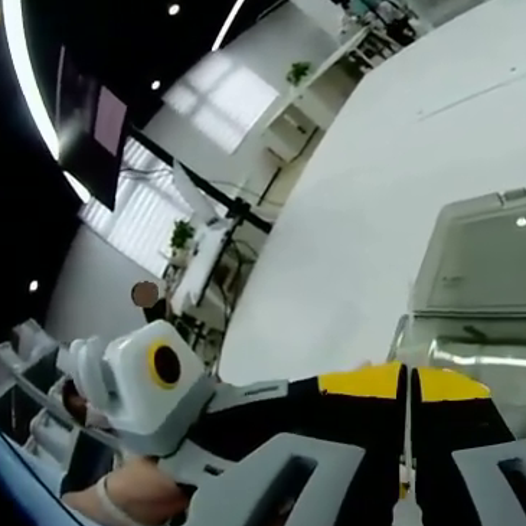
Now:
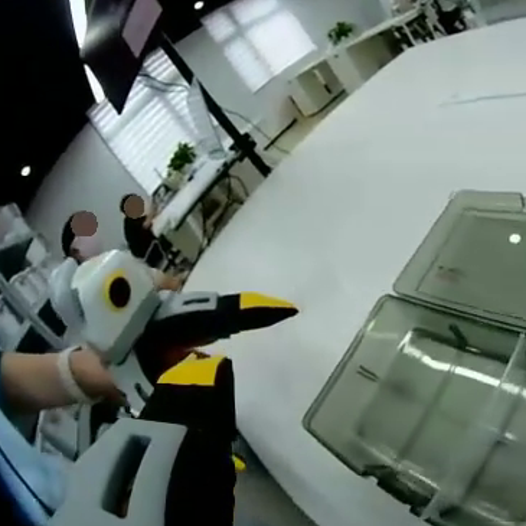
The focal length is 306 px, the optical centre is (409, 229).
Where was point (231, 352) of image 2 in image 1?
hidden
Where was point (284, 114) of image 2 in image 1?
[267, 166]
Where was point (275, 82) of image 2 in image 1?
[250, 138]
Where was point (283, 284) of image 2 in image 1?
[313, 329]
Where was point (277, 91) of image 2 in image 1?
[254, 146]
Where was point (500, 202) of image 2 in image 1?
[482, 206]
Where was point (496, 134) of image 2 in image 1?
[465, 139]
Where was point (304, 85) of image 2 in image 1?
[278, 133]
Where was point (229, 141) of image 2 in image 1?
[223, 209]
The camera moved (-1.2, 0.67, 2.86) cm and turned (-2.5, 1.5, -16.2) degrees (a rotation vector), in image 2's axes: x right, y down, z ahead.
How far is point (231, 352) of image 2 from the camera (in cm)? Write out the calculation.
Match in image 1: hidden, so can't triangulate
Depth by eye ≈ 32.6 cm
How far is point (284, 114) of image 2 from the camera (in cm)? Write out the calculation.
Match in image 1: (267, 166)
Lens distortion: too large to triangulate
Depth by eye ≈ 448.9 cm
